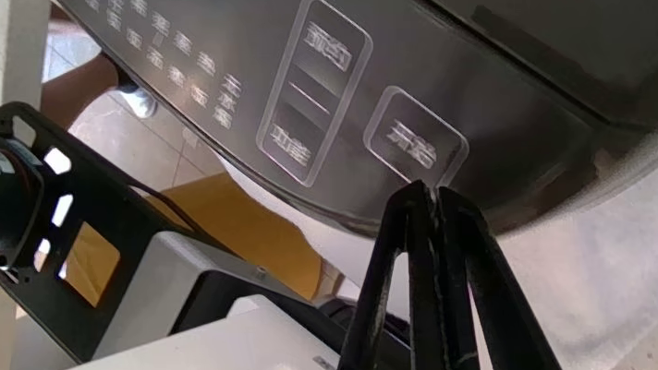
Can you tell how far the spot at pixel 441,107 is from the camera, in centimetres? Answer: 13.3 centimetres or so.
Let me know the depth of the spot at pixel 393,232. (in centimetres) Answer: About 12.2 centimetres.
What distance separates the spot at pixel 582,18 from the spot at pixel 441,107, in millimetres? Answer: approx 35 millimetres
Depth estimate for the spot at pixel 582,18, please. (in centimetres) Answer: Close to 11.0 centimetres.
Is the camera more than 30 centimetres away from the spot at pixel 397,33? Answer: No.
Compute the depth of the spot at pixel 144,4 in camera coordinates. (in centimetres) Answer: That's 18.4 centimetres.
